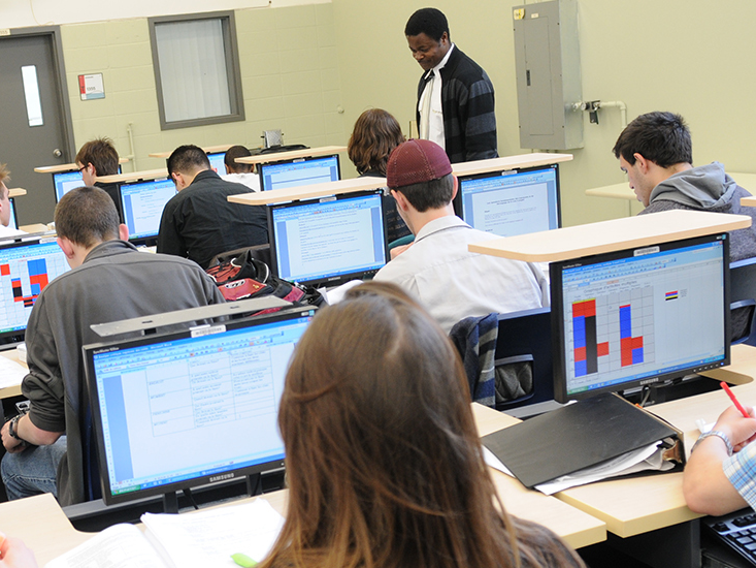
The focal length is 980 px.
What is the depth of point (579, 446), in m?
1.850
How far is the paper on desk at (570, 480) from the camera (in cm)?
176.8
